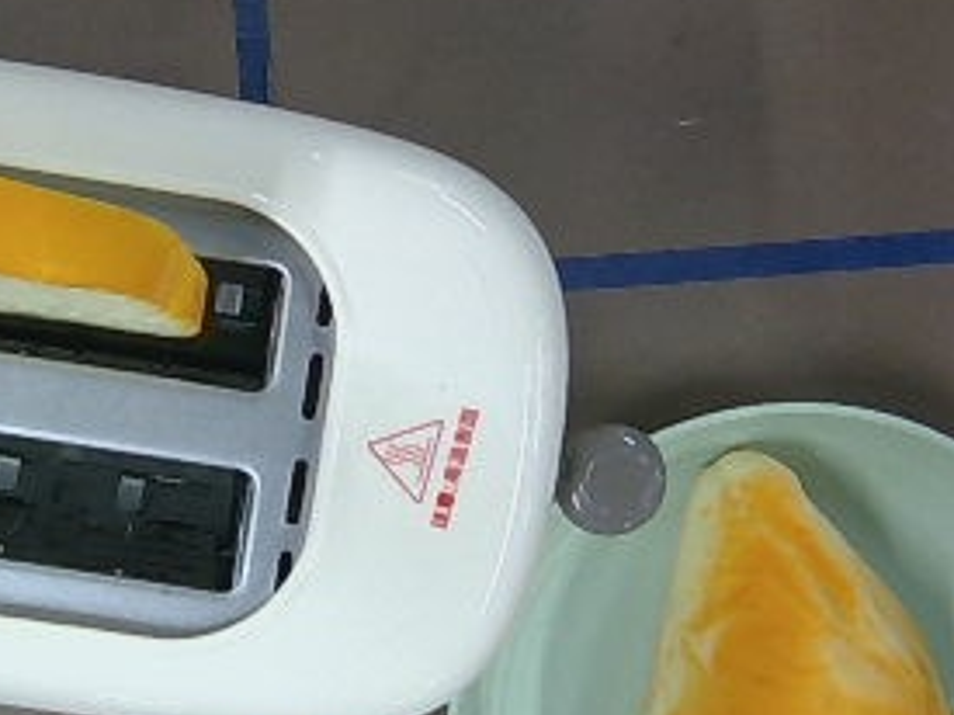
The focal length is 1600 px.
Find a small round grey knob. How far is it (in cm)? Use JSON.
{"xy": [612, 480], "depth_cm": 34.7}
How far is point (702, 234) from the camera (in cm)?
48.2
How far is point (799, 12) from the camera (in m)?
0.473
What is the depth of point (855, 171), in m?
0.480
